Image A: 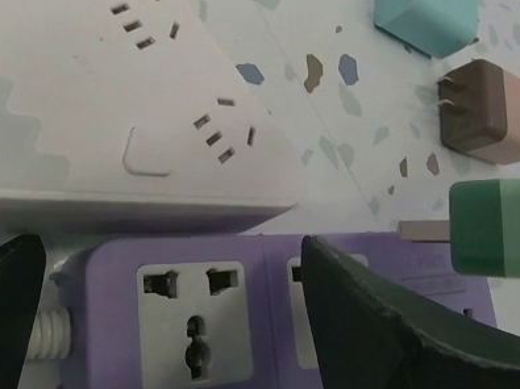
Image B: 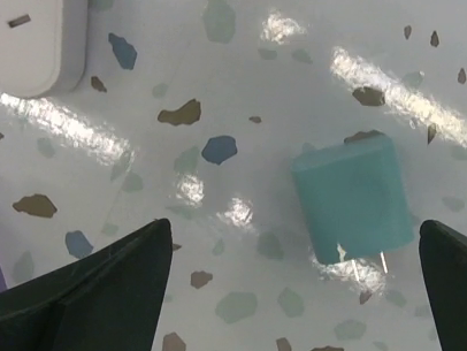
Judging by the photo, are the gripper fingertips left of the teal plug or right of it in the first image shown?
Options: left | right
left
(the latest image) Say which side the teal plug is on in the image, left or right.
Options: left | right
right
